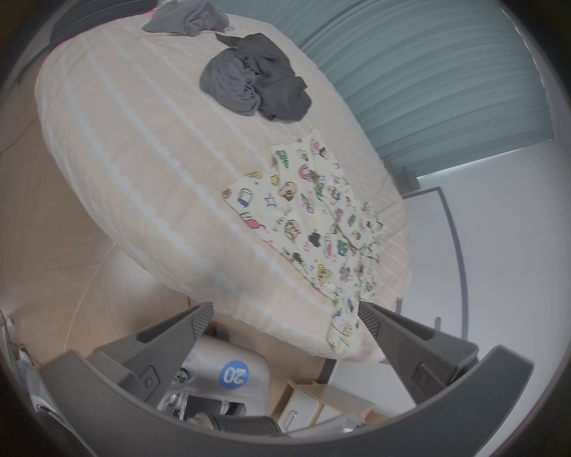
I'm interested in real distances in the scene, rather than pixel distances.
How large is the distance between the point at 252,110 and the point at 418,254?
4.281 feet

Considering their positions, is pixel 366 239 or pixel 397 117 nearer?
pixel 366 239

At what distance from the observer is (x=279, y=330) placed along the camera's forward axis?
29.7cm

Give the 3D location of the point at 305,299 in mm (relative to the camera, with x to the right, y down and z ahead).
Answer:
(44, 155, 320)

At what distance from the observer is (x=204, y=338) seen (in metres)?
0.329

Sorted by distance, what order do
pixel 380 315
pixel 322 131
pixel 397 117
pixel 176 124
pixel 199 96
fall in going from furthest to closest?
pixel 397 117, pixel 322 131, pixel 199 96, pixel 176 124, pixel 380 315

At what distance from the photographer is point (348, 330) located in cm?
40.2

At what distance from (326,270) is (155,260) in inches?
14.09

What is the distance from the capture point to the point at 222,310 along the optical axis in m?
0.259

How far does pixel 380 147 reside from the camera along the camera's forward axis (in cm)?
139.8

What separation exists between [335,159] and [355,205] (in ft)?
0.617

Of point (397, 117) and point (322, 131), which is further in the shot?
point (397, 117)

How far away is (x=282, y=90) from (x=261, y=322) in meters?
0.553

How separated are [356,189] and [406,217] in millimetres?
592

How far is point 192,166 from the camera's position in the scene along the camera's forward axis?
220 millimetres

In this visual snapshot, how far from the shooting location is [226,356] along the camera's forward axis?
32.9 centimetres

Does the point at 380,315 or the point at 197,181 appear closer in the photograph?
the point at 380,315

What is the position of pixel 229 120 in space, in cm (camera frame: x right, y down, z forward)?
(-12.0, -23.4, 28.1)

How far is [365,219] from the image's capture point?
59.1 cm

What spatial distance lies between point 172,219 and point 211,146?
0.151 meters

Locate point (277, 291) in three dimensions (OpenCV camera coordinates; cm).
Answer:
(-1.5, 12.0, 28.0)

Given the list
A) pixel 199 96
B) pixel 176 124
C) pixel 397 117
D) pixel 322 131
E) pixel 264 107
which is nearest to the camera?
pixel 176 124

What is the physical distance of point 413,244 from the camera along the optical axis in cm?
99.1
